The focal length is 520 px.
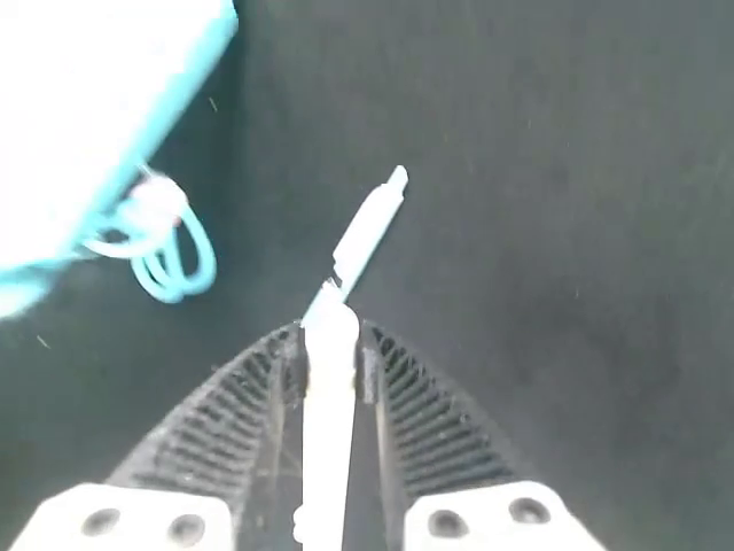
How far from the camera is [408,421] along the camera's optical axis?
3.97 inches

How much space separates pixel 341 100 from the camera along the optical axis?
11.21 inches

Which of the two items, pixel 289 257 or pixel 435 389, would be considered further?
pixel 289 257

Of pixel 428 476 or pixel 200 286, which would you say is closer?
pixel 428 476

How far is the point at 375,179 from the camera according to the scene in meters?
0.287

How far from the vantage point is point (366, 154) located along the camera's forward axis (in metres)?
0.287

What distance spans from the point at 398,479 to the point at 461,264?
216 mm

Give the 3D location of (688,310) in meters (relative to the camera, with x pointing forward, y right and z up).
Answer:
(0.307, 0.193, -0.023)

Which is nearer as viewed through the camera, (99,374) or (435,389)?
(435,389)

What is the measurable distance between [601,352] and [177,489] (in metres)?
0.276

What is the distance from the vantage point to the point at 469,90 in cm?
29.2

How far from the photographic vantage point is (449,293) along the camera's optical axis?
292 millimetres

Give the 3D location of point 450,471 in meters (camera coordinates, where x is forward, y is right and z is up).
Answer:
(0.088, 0.015, -0.034)

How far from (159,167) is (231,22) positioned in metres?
0.083

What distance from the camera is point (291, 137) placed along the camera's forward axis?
0.925ft

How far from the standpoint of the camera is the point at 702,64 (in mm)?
304

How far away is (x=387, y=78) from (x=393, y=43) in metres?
0.020

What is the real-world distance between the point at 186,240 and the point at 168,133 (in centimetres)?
5.7

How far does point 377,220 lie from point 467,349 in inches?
3.47

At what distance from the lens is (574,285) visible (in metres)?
0.300

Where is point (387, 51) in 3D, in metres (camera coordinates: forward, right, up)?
(0.286, 0.015, 0.120)
